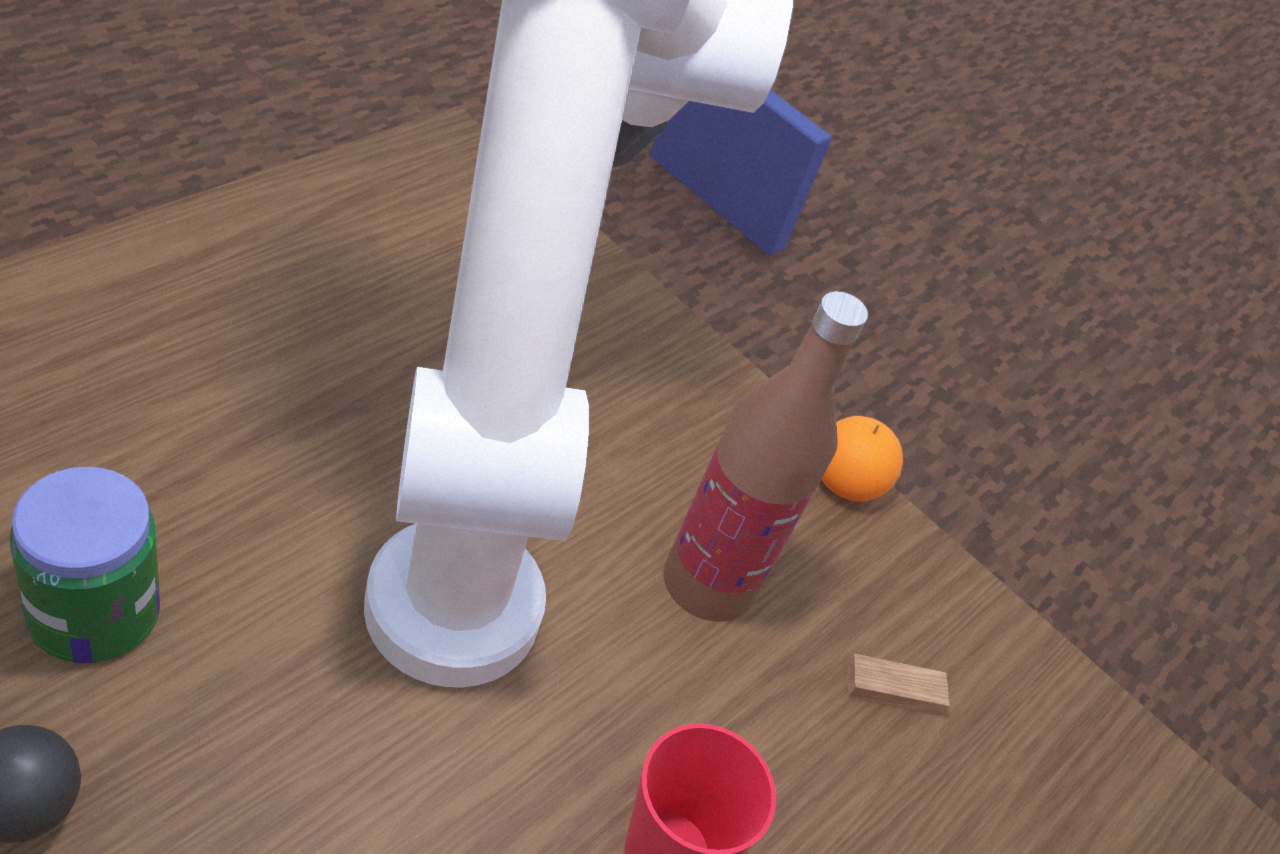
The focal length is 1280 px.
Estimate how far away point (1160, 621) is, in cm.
238.4
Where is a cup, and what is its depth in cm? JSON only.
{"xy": [701, 795], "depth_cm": 84.9}
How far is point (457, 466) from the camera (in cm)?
75.2
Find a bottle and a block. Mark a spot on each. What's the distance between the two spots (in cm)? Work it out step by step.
Bottle: pixel (763, 472), depth ≈ 85.7 cm
Block: pixel (897, 685), depth ≈ 96.8 cm
Offset in the image plane ≈ 20.0 cm
Depth offset = 96.8 − 85.7 = 11.1 cm
Straight-line distance = √(offset in the image plane² + depth offset²) = √(20.0² + 11.1²) = 22.9 cm
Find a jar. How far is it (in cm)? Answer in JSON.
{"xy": [86, 564], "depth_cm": 76.4}
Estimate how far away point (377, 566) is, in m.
0.903
